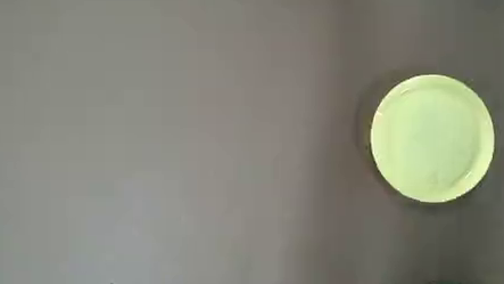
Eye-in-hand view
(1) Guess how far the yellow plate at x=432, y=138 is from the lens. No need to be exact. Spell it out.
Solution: Sixty-six centimetres.
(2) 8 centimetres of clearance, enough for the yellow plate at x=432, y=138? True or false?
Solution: False.
